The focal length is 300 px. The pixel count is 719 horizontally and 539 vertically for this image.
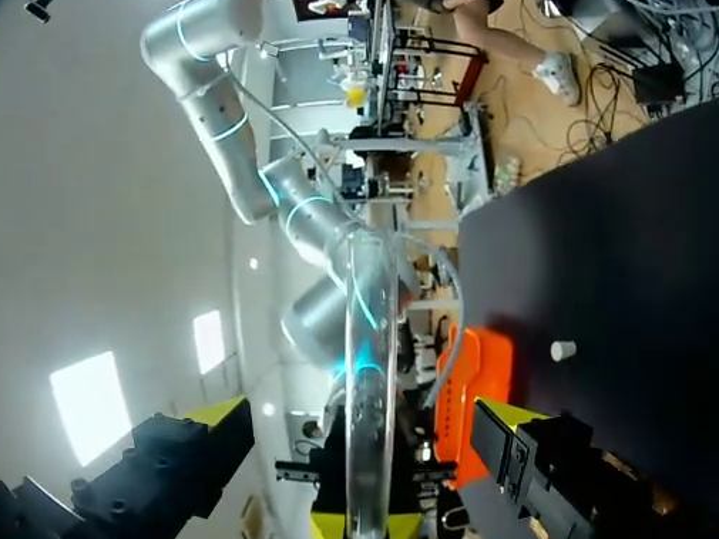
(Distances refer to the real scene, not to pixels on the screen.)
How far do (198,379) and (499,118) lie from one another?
3.473 meters

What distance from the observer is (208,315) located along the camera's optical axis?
9.809 feet

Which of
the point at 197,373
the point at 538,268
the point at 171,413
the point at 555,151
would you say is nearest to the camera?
the point at 538,268

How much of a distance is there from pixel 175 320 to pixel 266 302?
257.1cm

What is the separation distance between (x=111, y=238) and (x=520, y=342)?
2.314 metres

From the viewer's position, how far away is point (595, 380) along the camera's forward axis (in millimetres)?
231

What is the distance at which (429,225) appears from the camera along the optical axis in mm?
1886

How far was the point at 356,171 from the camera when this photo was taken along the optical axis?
5.168 metres

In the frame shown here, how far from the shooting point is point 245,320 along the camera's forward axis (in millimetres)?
3911

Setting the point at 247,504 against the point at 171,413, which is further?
the point at 247,504

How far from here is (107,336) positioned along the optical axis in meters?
1.460

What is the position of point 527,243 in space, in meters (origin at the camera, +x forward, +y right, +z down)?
(0.390, 0.242, -0.041)

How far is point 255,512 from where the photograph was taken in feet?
9.923

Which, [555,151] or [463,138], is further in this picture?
[463,138]

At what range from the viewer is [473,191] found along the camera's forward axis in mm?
2081

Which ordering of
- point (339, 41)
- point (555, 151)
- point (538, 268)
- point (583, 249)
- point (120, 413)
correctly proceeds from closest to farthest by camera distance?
point (583, 249), point (538, 268), point (555, 151), point (120, 413), point (339, 41)

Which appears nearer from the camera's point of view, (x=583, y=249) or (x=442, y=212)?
(x=583, y=249)

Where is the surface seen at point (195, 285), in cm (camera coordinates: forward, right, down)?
(282.5, -170.2, 13.8)

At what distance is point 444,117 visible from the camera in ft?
9.375

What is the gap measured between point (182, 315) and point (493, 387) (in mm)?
2829

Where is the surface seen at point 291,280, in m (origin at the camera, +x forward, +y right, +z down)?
(5.283, -1.210, 0.196)

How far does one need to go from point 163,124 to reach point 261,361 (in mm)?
3605

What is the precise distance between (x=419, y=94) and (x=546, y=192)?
8.187ft
